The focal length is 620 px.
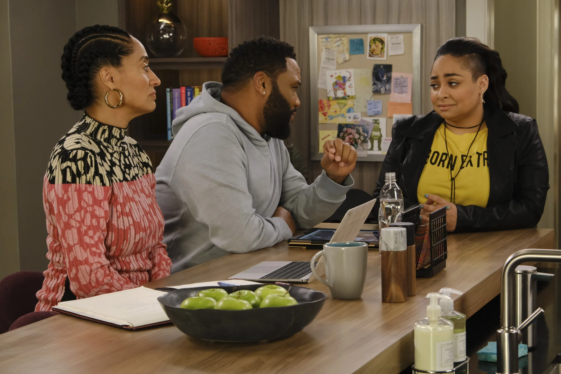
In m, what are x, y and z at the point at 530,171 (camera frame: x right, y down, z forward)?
(0.95, -0.06, 2.34)

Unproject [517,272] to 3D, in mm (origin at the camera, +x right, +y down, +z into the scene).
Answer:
(503, 182, 1312)

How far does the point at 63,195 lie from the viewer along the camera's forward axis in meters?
1.57

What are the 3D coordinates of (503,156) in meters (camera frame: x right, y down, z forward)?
(0.86, -0.12, 2.37)

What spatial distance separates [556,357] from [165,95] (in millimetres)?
3280

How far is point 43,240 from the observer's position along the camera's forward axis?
152 inches

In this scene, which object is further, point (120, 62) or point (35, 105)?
point (35, 105)

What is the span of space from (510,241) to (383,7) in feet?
7.36

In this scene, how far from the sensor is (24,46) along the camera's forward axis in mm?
3680

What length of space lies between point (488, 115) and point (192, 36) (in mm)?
2315

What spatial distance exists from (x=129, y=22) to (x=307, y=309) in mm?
3443

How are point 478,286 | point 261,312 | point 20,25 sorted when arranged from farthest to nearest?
point 20,25
point 478,286
point 261,312

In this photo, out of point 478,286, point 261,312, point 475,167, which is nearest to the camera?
point 261,312

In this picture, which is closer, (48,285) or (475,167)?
(48,285)

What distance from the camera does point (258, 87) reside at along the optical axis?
7.45ft

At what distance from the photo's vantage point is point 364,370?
0.96 m

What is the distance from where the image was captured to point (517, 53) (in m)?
3.83

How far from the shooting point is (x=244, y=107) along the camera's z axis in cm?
228

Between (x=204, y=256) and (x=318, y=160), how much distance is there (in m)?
2.16

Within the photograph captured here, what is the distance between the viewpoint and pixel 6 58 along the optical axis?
3.57 m

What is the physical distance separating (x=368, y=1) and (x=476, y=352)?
9.64 ft

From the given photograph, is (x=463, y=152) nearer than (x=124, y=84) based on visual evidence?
No

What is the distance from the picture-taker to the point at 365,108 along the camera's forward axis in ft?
12.9
